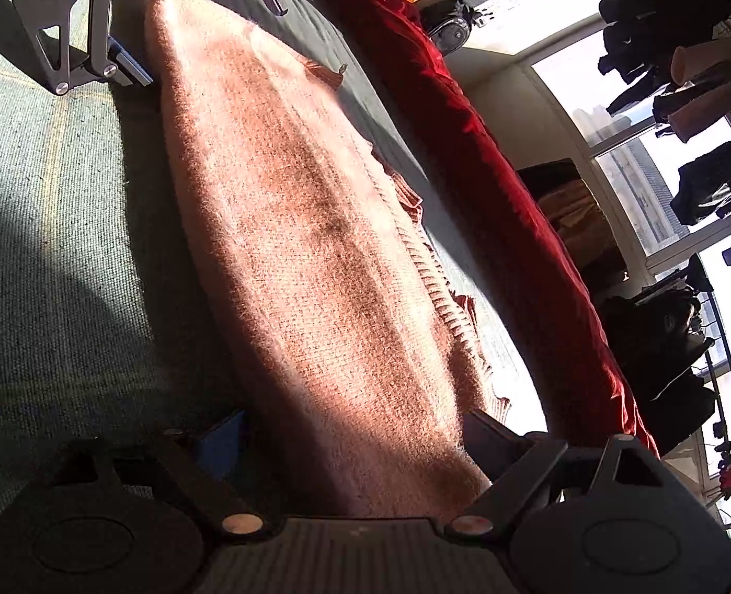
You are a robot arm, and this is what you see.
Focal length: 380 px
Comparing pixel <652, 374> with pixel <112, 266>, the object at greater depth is pixel <652, 374>.
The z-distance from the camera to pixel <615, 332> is 124.7cm.
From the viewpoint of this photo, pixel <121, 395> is 11.0cm away.
